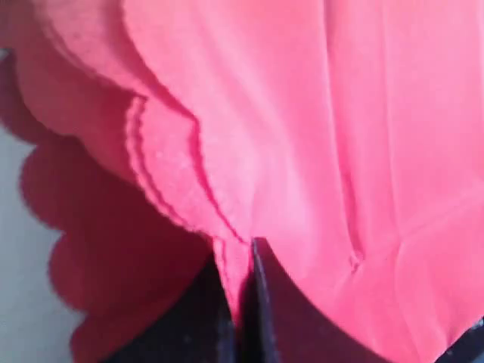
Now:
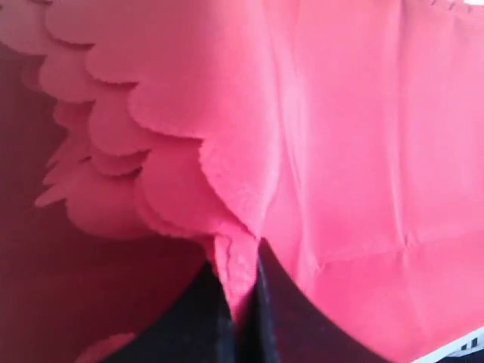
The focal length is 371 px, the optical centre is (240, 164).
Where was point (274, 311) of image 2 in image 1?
on the gripper
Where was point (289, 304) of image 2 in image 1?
on the gripper
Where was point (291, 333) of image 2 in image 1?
on the gripper
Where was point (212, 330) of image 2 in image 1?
on the gripper
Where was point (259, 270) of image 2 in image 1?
on the gripper
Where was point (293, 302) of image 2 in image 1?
on the gripper
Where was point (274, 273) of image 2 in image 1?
on the gripper
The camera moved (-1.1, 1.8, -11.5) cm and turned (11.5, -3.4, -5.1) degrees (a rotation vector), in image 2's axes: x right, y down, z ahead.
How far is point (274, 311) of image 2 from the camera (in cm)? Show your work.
In image 1: it moves with the camera, so can't triangulate
Estimated depth ≈ 7.6 cm
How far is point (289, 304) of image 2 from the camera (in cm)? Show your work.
In image 1: it moves with the camera, so can't triangulate
Estimated depth ≈ 7.9 cm
